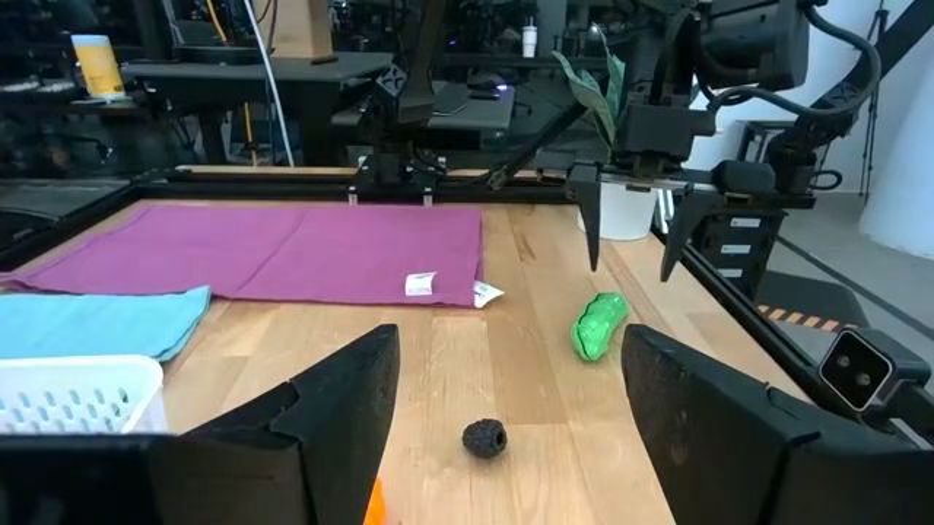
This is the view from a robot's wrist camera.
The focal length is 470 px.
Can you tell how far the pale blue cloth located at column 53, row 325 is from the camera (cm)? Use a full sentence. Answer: In this image, the depth of the pale blue cloth located at column 53, row 325 is roughly 39.0 cm.
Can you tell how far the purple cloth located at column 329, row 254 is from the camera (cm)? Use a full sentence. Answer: In this image, the depth of the purple cloth located at column 329, row 254 is roughly 52.6 cm.
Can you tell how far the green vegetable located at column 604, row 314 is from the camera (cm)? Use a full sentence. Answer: In this image, the depth of the green vegetable located at column 604, row 314 is roughly 39.2 cm.
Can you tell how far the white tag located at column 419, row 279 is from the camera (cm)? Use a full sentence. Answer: In this image, the depth of the white tag located at column 419, row 279 is roughly 45.7 cm.
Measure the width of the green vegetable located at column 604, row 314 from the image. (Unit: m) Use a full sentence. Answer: To fit around the green vegetable located at column 604, row 314, the fingers should spread 0.029 m.
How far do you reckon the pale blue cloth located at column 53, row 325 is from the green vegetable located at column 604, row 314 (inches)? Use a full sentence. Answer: The distance of the pale blue cloth located at column 53, row 325 from the green vegetable located at column 604, row 314 is about 18.1 in.
